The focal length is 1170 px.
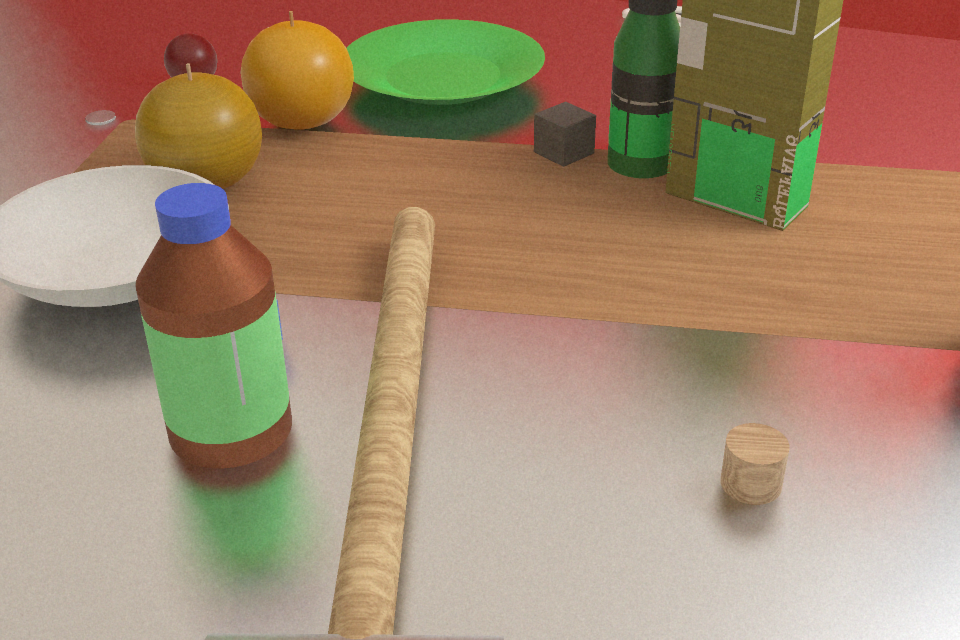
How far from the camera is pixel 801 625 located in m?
0.47

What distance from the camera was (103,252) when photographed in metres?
0.70

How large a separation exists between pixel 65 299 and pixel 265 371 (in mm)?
155

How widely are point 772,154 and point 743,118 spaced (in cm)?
2.7

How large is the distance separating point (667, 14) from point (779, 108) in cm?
9.8

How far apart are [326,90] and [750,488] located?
429 millimetres

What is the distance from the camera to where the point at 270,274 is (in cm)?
51.9

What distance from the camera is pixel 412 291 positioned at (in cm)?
62.1

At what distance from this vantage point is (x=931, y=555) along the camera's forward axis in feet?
1.63

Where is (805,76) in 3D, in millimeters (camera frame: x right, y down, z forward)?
(183, -137, 657)

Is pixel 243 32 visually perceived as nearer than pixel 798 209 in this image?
No

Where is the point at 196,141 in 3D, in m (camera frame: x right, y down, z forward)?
(-0.173, -0.109, 0.715)

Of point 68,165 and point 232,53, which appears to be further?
point 232,53

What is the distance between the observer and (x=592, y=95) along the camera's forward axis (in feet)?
2.89

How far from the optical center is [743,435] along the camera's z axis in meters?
0.52

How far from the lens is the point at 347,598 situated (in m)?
0.45

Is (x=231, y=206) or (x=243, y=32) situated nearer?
(x=231, y=206)
